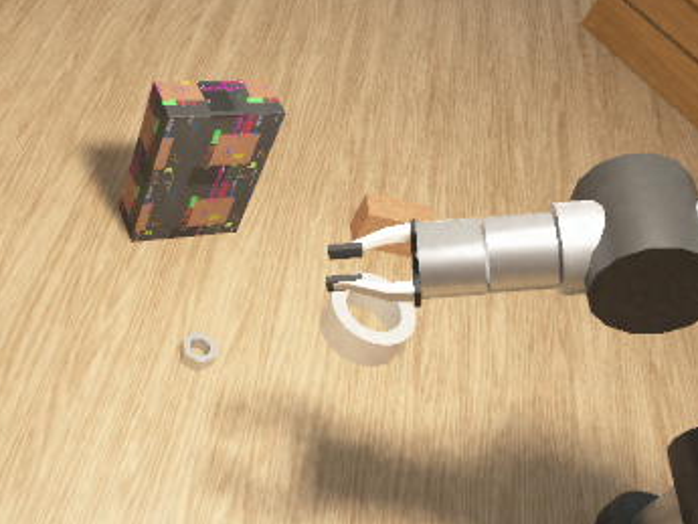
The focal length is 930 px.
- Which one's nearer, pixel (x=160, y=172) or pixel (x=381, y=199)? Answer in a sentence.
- I'd say pixel (x=160, y=172).
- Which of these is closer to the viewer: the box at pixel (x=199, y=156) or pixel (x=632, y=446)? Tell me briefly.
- The box at pixel (x=199, y=156), by the look of it.
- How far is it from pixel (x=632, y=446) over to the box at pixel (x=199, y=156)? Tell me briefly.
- Around 0.684 m.
